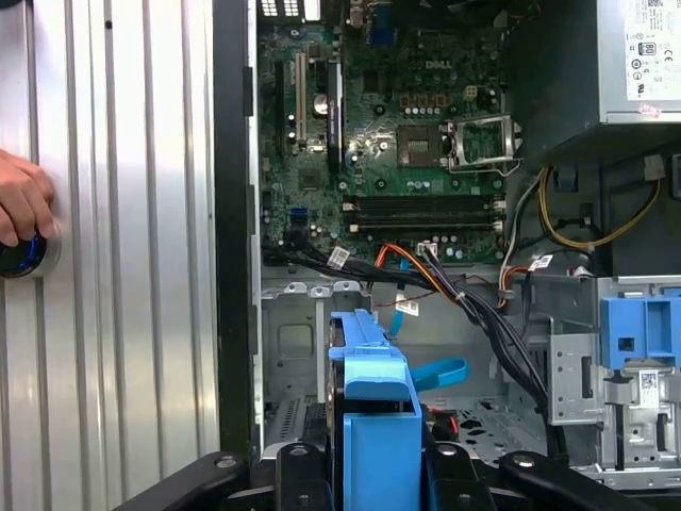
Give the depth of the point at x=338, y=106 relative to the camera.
About 35.2 cm
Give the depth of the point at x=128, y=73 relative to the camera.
About 43.8 cm
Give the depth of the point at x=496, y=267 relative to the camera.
About 43.4 cm
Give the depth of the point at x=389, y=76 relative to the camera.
About 42.5 cm
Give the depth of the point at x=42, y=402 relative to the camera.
About 43.2 cm
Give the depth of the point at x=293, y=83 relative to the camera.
About 41.9 cm
